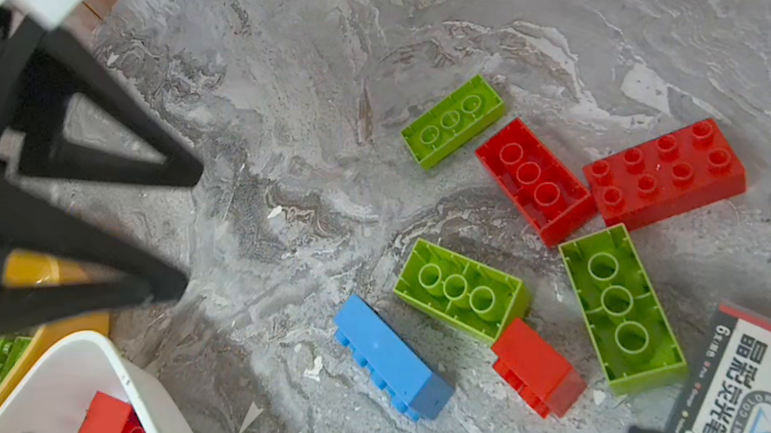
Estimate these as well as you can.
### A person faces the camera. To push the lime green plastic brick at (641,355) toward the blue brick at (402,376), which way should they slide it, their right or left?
Right

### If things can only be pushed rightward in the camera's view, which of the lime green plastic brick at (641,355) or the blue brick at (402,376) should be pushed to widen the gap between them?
The lime green plastic brick

